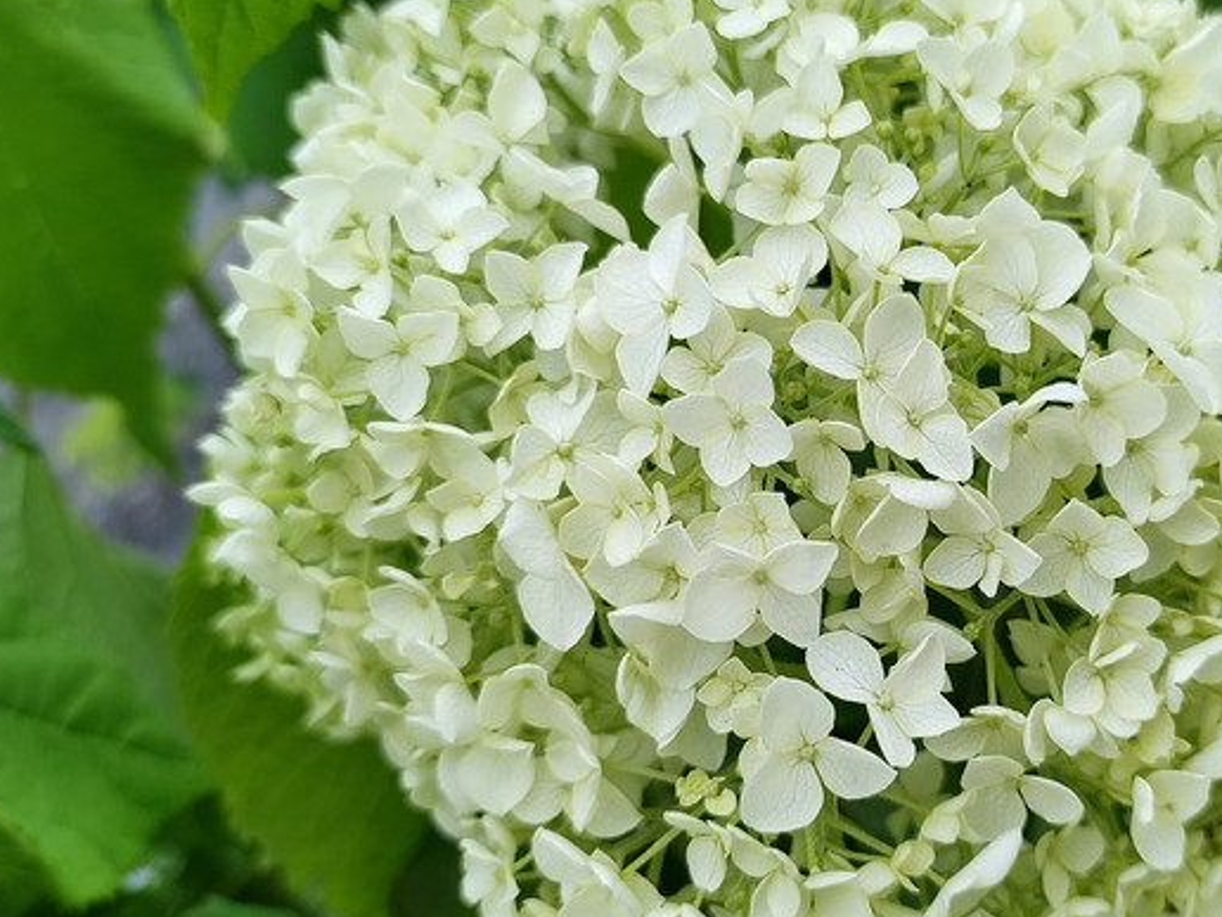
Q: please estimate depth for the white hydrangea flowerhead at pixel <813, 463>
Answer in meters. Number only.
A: 0.326
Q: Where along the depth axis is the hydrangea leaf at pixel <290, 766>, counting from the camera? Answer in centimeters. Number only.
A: 40.9
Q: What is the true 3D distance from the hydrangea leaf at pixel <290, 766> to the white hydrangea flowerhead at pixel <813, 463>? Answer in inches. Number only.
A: 5.4
